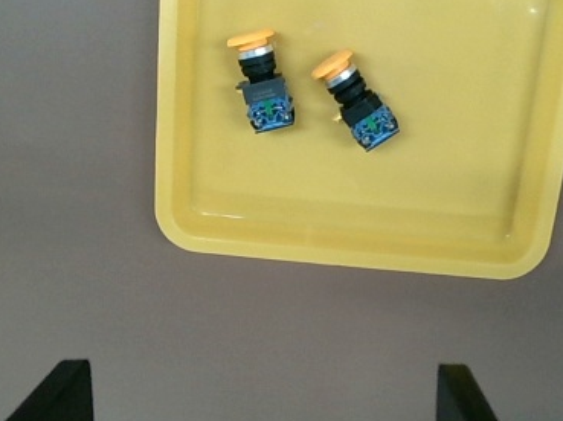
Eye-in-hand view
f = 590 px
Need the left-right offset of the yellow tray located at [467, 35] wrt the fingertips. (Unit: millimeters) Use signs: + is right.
+141
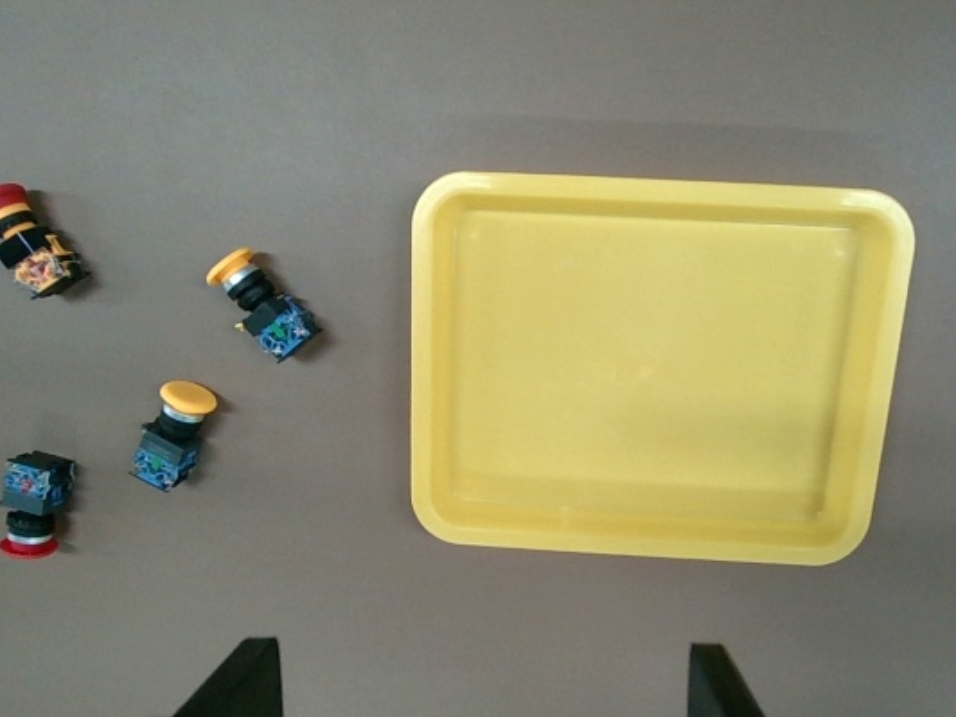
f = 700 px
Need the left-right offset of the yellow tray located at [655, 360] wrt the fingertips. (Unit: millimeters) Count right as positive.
+99
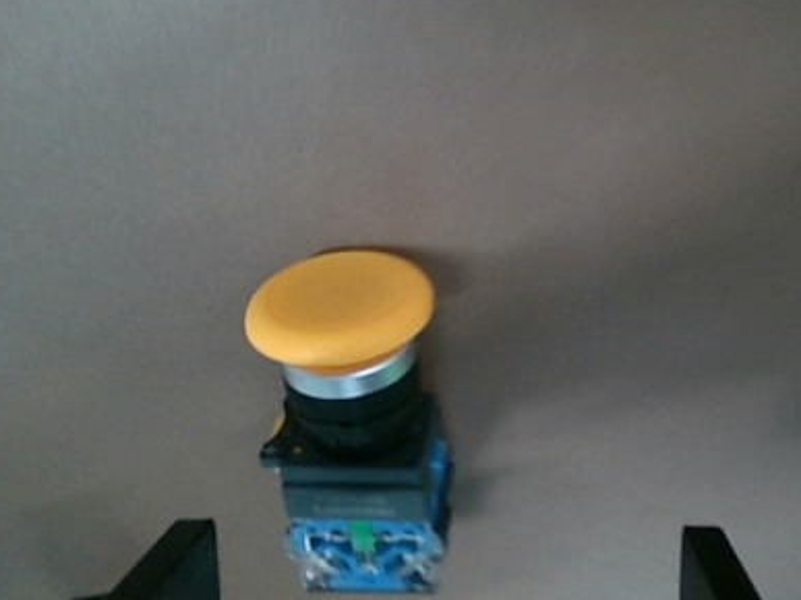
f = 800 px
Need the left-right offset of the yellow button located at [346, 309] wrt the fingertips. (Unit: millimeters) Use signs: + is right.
-23
